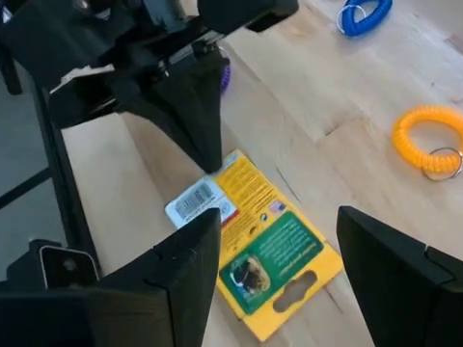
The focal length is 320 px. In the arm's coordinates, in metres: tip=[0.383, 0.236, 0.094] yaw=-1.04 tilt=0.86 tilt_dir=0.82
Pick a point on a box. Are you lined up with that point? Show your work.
Box: pixel (280, 261)
Going straight down, the gripper lands at: (323, 268)
Gap right in the picture ~ -0.027 m
Gap up in the picture ~ 0.004 m
Picture right, in the arm's axes = (cos(yaw), sin(yaw)) = (cos(-1.04), sin(-1.04)) = (0.506, -0.862)
Picture up, in the arm's axes = (-sin(yaw), cos(yaw)) = (0.862, 0.506)
Move = gap right * picture right + gap up * picture up = -0.027 * (0.506, -0.862) + 0.004 * (0.862, 0.506) = (-0.010, 0.025) m
Target = tip + move = (0.383, 0.236) + (-0.010, 0.025) = (0.373, 0.261) m
Distance to move = sqrt((-0.010)**2 + 0.025**2) = 0.027 m
Lined up (within 0.02 m)? 0.027 >= 0.02, so no
